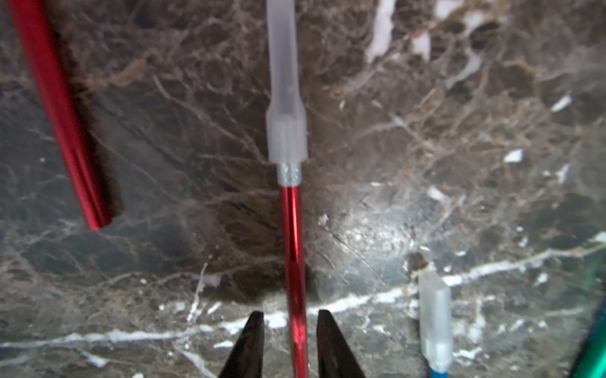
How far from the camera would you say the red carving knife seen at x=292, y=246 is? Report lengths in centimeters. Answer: The red carving knife seen at x=292, y=246 sits 8.9 cm from the camera.
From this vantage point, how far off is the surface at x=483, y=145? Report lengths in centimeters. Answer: From where the picture was taken, the surface at x=483, y=145 is about 8.9 cm away.
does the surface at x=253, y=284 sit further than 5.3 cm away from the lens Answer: yes
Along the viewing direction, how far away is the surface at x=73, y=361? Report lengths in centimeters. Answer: The distance between the lens and the surface at x=73, y=361 is 10.6 cm.
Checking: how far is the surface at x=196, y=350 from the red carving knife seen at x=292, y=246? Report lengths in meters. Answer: The vector from the surface at x=196, y=350 to the red carving knife seen at x=292, y=246 has a length of 0.072 m.
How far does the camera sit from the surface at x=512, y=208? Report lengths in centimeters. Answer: Seen from the camera, the surface at x=512, y=208 lies at a depth of 9.9 cm.
